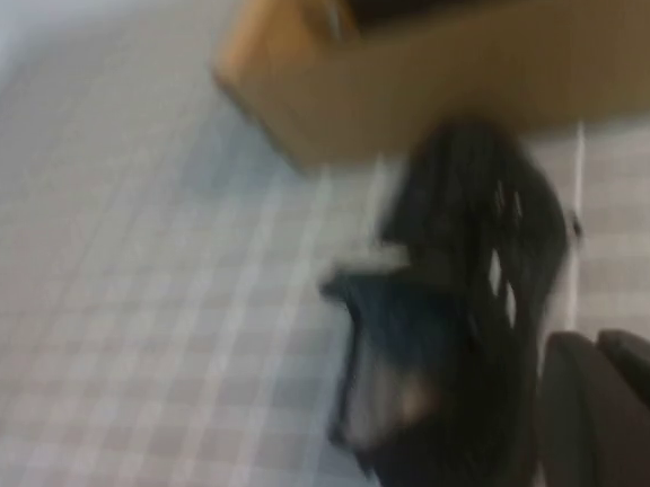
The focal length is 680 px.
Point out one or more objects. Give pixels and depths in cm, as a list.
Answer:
- box (428,77): 42.1 cm

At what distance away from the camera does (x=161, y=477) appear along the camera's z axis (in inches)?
17.93

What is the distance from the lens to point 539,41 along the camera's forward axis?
0.38 metres

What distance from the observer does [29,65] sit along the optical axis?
1038 millimetres

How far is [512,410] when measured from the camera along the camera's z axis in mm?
318

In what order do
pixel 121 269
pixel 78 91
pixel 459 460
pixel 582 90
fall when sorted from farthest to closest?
pixel 78 91 > pixel 121 269 > pixel 582 90 > pixel 459 460

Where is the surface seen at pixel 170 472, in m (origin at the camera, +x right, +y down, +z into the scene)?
(-0.103, 0.153, 0.454)

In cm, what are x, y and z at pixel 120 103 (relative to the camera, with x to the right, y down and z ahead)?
(-24.4, -16.7, 81.7)

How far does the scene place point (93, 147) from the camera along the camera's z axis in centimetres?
78.8

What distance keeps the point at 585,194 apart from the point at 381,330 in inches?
6.37

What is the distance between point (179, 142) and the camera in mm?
693

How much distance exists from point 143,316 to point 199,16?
0.44m

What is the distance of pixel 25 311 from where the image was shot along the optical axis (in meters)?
0.65

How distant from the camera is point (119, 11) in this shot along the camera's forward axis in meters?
0.96

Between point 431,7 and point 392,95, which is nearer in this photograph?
point 392,95

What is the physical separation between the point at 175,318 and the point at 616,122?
13.66 inches

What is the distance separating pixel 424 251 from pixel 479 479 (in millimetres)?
121

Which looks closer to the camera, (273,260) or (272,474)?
(272,474)
